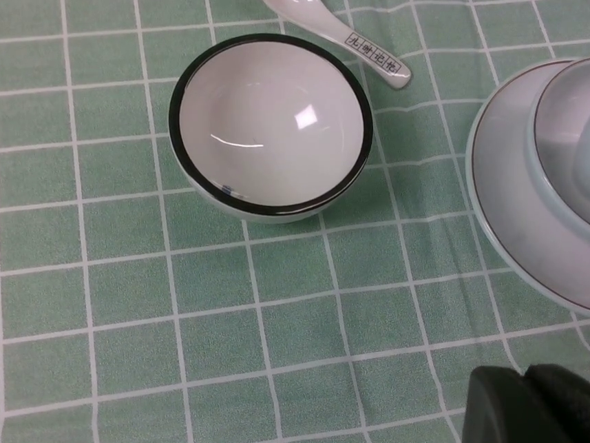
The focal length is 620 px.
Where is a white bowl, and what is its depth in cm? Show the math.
Pixel: (270, 125)
Edge pixels: (199, 56), (338, 195)
Apparent size = √((338 − 199)² + (195 − 56)²) = 197 px
Actual size ≈ 11.1 cm
Depth = focal length × actual size ÷ apparent size = 620 × 11.1 ÷ 197 = 34.9 cm
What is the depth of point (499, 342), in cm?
37.3
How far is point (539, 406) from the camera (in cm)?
10.0
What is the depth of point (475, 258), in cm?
38.7
